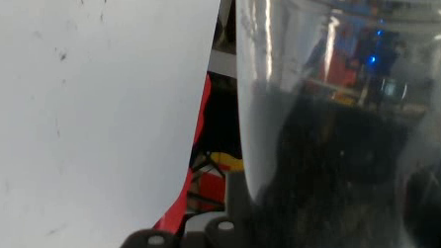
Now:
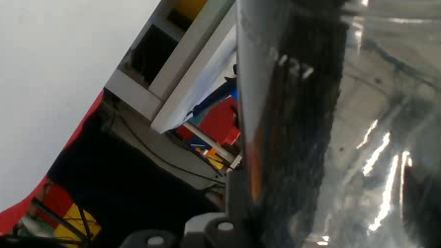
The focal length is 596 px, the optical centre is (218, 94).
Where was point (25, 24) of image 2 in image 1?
[114, 47]
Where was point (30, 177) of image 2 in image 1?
[175, 176]
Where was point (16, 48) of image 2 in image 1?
[116, 71]
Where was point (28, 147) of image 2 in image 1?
[163, 151]
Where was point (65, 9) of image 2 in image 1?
[143, 19]
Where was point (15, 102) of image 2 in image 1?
[135, 117]
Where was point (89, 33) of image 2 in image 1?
[173, 31]
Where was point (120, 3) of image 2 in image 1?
out of view
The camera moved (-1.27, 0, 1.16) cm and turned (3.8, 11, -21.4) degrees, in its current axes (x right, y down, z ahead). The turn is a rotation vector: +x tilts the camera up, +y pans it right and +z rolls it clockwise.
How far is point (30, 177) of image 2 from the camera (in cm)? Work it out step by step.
Same point in image 1: (175, 176)
Lens distortion: small
Without the rotation = (175, 176) rotated by (-3.8, -11, 21.4) degrees = (22, 175)
Shift in x = 22 - 30 = -8 px, too small to triangulate
Estimated depth ≈ 63.6 cm
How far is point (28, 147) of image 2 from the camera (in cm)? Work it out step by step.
Same point in image 1: (163, 151)
Lens distortion: small
Without the rotation = (163, 151) rotated by (-3.8, -11, 21.4) degrees = (20, 146)
Shift in x = 20 - 28 = -8 px, too small to triangulate
Estimated depth ≈ 56.9 cm
